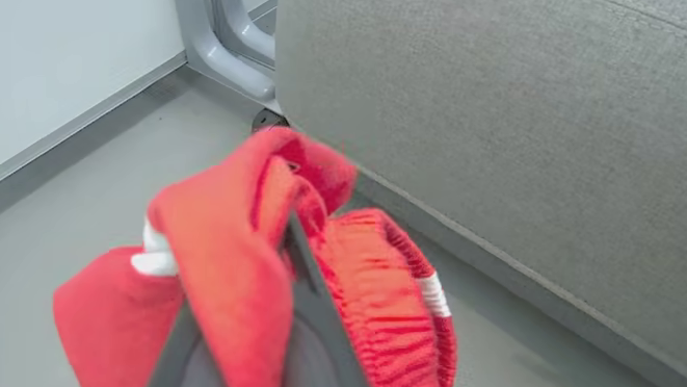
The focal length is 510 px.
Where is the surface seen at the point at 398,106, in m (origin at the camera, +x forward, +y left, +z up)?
(0.432, -0.044, 0.071)

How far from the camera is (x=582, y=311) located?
43.9 cm

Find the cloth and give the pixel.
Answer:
(201, 271)

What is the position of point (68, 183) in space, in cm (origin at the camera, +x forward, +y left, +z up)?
(62.1, 36.1, 1.3)

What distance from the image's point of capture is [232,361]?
0.066 m

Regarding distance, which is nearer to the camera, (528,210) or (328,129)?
(528,210)

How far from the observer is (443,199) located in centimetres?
46.2

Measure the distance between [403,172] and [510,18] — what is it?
16.2 cm

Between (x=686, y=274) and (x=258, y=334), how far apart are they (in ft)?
1.215

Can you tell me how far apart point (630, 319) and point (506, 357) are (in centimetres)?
14.1

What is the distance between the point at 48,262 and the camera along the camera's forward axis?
1.780ft

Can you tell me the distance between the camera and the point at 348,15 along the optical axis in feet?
1.379

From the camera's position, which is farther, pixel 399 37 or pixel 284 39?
pixel 284 39

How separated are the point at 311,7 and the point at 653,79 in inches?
10.00

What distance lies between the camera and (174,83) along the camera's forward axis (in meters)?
0.760

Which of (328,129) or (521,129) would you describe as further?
(328,129)

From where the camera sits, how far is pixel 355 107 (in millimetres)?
465

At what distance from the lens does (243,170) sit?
95 mm
